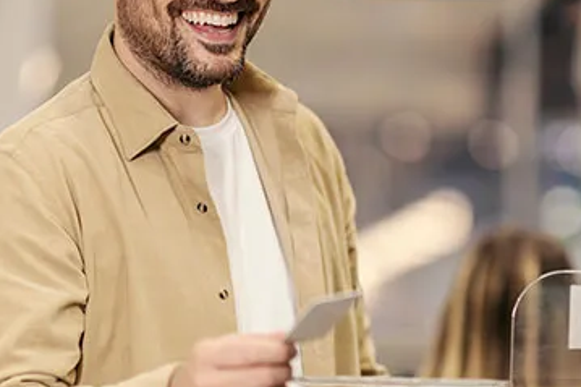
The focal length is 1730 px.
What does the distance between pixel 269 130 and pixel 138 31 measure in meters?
0.21

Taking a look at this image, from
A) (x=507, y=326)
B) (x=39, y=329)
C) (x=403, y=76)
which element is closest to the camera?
(x=39, y=329)

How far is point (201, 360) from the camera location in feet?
4.73

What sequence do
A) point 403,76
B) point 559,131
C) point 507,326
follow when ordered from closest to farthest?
point 507,326 < point 559,131 < point 403,76

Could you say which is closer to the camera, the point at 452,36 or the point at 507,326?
the point at 507,326

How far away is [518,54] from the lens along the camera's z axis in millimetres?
14375

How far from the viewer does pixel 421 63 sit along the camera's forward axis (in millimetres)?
15518

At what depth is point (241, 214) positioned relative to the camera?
1910mm

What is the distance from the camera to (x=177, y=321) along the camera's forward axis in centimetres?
178

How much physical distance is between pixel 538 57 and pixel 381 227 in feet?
8.35

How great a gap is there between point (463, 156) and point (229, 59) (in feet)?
47.5

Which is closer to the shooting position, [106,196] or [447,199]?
[106,196]

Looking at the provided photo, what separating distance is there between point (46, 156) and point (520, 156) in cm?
1322

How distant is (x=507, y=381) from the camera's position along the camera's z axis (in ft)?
5.35

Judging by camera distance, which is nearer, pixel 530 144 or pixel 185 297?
pixel 185 297

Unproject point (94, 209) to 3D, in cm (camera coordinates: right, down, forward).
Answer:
(-20, 2, 177)

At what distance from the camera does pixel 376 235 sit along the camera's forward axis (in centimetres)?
1003

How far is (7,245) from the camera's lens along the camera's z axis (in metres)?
1.69

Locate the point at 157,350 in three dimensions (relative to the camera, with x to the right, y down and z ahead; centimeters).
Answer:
(-13, 16, 175)

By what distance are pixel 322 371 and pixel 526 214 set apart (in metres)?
12.6

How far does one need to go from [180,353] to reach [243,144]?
29 cm

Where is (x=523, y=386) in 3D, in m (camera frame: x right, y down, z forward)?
(0.21, 0.18, 1.56)

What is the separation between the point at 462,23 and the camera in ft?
46.7
